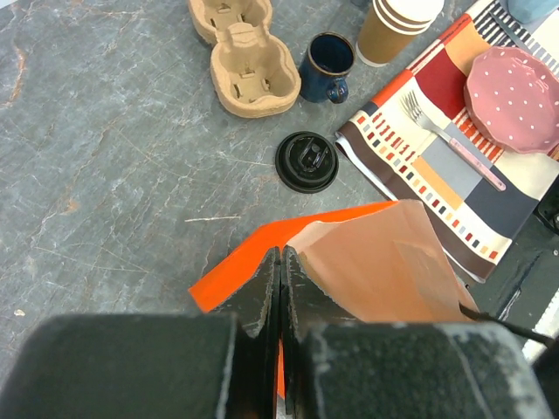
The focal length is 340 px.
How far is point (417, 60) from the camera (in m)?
0.551
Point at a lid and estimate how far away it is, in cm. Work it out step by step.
Location: (307, 163)
Opposite edges: (278, 148), (335, 176)
Size in pixels = √((335 − 278)² + (176 − 148)²) = 64 px
Physical size ≈ 8.8 cm
Distance = focal length × physical size ÷ size in pixels = 340 × 8.8 ÷ 64 = 46.8 cm
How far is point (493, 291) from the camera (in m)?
0.492
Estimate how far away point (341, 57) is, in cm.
45.8
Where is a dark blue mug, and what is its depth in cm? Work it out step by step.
Location: (328, 78)
Opposite edges: (319, 101), (332, 33)
Size in pixels = √((332 − 319)² + (101 − 33)²) = 69 px
Physical size ≈ 8.9 cm
Distance = focal length × physical size ÷ size in pixels = 340 × 8.9 ÷ 69 = 43.9 cm
